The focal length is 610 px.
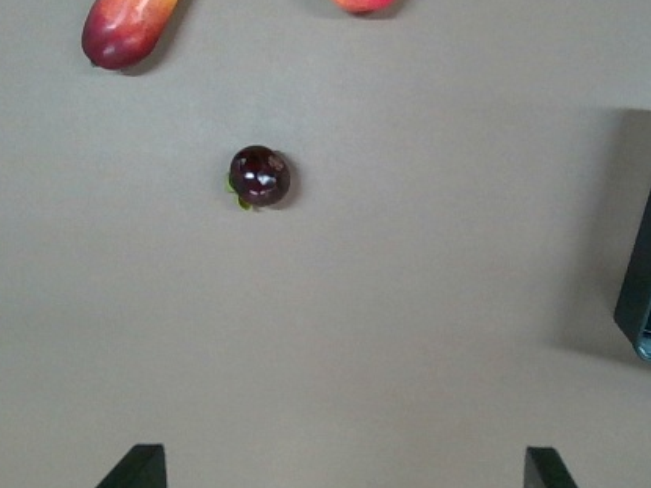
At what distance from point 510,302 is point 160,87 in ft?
1.414

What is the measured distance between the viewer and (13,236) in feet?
2.321

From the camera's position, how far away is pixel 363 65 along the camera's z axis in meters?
0.619

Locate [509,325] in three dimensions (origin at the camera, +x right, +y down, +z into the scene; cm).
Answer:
(19.2, 8.5, 62.0)

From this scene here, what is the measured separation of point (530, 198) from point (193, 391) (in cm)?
42.1

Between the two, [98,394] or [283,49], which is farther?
[98,394]

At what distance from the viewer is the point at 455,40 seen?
23.65 inches

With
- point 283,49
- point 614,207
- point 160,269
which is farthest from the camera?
point 160,269

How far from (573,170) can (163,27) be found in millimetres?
447

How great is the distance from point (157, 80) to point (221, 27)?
8.9 centimetres

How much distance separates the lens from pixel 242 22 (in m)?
0.637

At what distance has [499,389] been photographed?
0.628m

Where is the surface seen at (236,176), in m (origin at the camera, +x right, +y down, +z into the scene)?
(-0.086, -0.065, 0.603)

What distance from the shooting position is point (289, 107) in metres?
0.637

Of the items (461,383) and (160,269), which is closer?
(461,383)

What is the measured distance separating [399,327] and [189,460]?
0.935ft

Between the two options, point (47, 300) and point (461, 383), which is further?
point (47, 300)

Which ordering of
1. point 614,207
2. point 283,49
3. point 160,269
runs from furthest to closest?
point 160,269 → point 283,49 → point 614,207

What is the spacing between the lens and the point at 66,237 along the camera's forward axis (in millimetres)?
697

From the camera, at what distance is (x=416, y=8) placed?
60.4cm

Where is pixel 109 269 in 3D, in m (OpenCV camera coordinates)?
(-0.236, 0.028, 0.692)

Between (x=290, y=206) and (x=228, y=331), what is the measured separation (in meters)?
0.154

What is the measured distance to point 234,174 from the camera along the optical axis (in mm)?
604
